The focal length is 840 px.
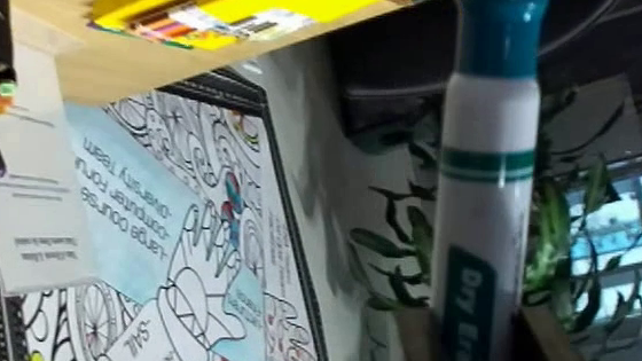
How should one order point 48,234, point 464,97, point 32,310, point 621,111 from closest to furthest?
1. point 464,97
2. point 48,234
3. point 32,310
4. point 621,111

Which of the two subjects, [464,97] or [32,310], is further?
[32,310]

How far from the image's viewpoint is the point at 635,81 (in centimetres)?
480.7

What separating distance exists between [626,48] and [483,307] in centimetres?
503.2

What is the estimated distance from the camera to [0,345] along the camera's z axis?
3.524 feet

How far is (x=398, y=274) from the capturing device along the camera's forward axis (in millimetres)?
2596

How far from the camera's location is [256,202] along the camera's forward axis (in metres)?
2.036

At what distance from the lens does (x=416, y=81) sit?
146.3cm

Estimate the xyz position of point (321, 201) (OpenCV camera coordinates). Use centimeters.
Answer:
(0.1, 6.4, 249.8)

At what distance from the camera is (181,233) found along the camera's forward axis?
1.621 m

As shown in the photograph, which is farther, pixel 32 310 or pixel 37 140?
pixel 32 310

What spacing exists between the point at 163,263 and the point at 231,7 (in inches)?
28.31

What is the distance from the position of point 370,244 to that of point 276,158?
0.436m

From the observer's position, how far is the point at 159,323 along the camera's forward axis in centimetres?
146.2

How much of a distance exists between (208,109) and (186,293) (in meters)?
0.484

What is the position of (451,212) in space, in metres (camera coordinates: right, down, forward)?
(0.024, 0.006, 0.153)

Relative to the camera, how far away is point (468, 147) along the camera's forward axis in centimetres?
14.8

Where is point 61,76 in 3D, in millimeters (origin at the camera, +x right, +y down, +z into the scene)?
(-348, -138, 1150)

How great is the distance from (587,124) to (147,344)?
12.955 feet

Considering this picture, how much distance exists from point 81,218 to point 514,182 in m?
0.925

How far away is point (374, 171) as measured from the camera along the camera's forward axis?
3.104 metres

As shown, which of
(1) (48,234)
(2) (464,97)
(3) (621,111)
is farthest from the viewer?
(3) (621,111)
